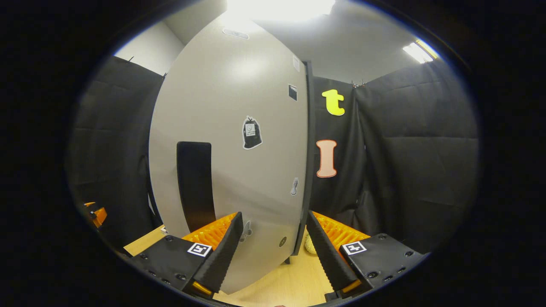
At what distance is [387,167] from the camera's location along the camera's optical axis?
0.583 meters

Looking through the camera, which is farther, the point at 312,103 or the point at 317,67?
the point at 317,67

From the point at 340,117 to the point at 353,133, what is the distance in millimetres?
161

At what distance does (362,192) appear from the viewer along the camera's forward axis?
75.7cm

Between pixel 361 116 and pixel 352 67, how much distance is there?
59.6 cm

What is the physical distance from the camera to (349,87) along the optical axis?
86.1cm

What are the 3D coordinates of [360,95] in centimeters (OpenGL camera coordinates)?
(65.7, 52.7, -79.3)

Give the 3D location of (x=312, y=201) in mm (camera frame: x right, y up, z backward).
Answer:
(248, -326, -808)

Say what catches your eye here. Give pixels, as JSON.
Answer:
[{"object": "dark handle", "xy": [195, 183]}]

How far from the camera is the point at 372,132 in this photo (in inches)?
27.62

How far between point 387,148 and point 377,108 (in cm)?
31.0

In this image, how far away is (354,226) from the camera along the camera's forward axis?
709 mm

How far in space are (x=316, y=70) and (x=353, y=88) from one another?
1.141 feet

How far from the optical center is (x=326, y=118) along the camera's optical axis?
0.838 metres

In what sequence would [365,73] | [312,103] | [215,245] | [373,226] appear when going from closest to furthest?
[215,245] → [312,103] → [373,226] → [365,73]

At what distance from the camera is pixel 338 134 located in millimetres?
832

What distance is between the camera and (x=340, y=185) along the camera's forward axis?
81.0 centimetres

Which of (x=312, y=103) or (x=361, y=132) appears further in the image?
(x=361, y=132)
